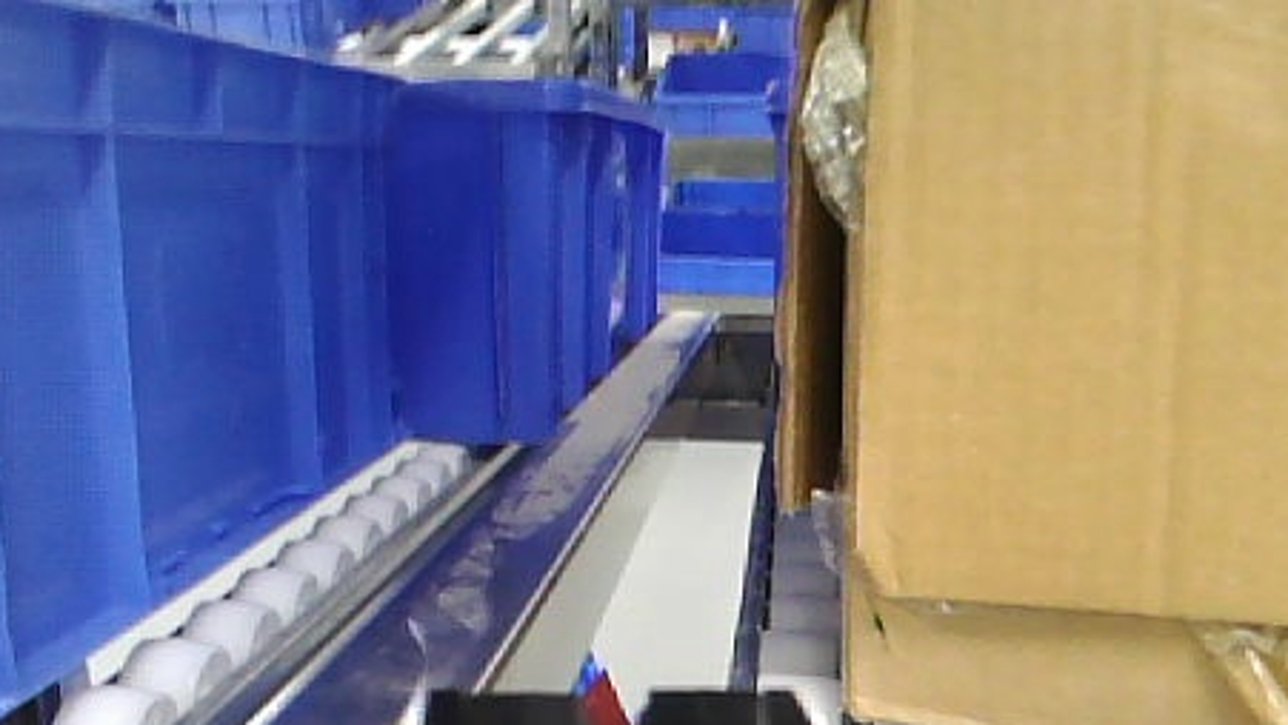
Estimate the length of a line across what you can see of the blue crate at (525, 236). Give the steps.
Actual size ≈ 16.7 cm
Opposite edges: (525, 84), (525, 438)
Size in pixels = 438 − 84 = 354 px
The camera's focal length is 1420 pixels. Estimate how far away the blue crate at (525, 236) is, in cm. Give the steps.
Depth = focal length × actual size ÷ size in pixels = 1420 × 16.7 ÷ 354 = 67.0 cm
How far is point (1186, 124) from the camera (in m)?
0.31
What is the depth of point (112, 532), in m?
0.39
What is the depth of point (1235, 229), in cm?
30.8
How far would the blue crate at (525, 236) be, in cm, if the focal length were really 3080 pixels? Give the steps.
Depth = focal length × actual size ÷ size in pixels = 3080 × 16.7 ÷ 354 = 145.3 cm
